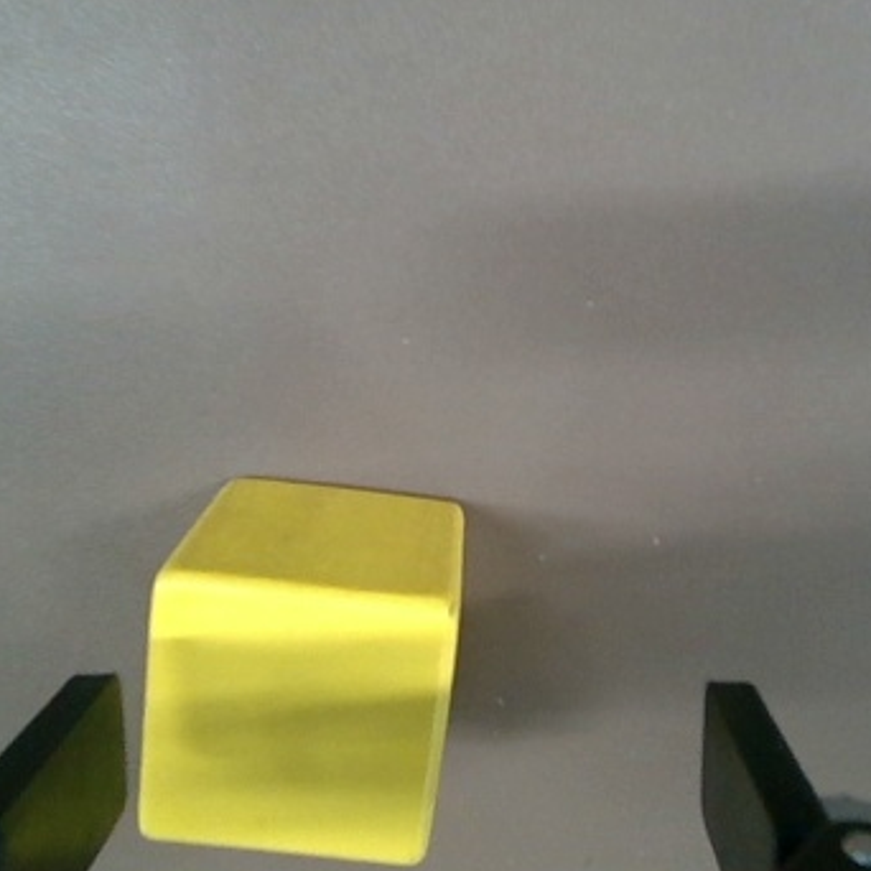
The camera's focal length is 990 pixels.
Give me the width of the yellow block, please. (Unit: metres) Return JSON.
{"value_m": 0.048}

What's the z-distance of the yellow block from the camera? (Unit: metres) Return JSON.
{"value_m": 0.159}

